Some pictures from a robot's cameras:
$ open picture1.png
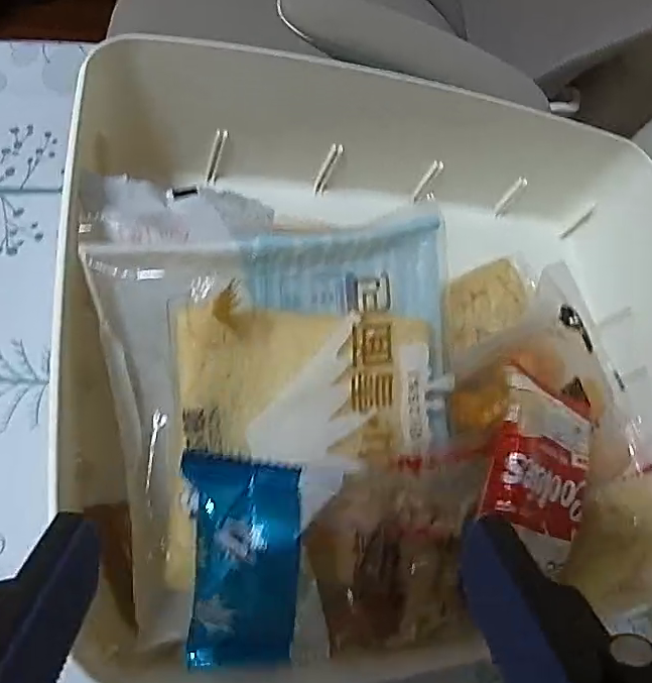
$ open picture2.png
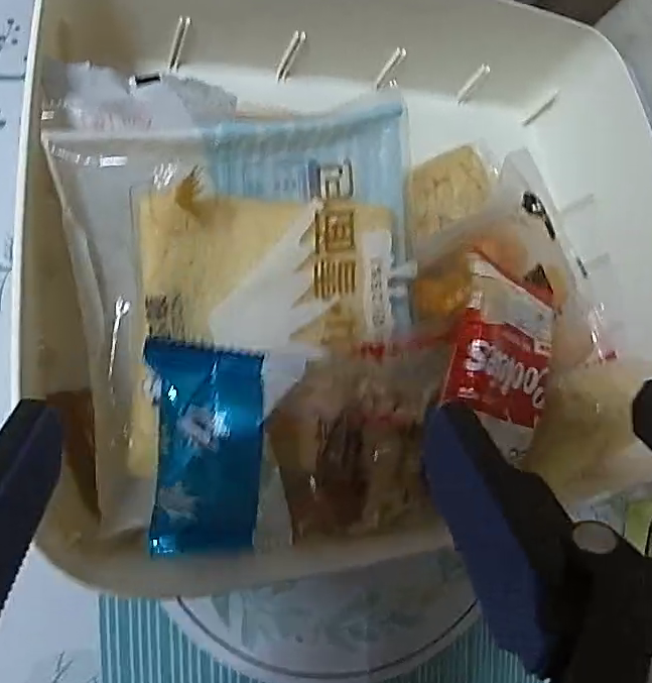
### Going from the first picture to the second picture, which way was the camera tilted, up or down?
Down

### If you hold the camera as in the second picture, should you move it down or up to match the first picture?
Up

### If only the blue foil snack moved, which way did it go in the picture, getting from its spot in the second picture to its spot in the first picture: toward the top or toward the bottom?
Toward the bottom

